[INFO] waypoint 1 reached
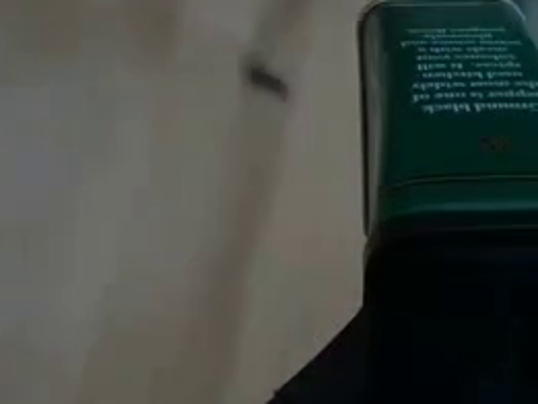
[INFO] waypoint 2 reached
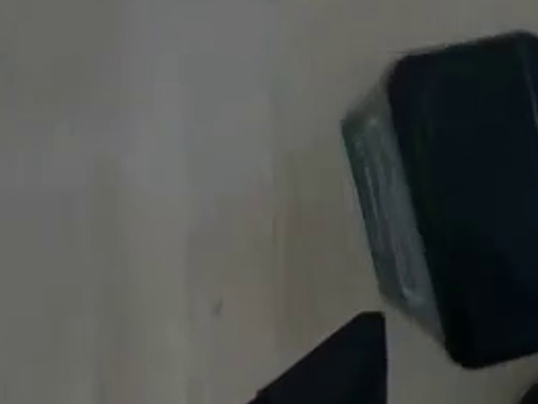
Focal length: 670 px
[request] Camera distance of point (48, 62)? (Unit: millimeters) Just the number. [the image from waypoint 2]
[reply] 341
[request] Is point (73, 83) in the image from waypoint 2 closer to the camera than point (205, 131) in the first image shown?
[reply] yes
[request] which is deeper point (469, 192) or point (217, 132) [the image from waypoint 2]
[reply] point (217, 132)
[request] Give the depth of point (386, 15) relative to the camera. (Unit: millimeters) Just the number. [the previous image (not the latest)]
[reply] 115
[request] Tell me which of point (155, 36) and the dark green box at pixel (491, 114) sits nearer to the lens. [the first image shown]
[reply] dark green box at pixel (491, 114)
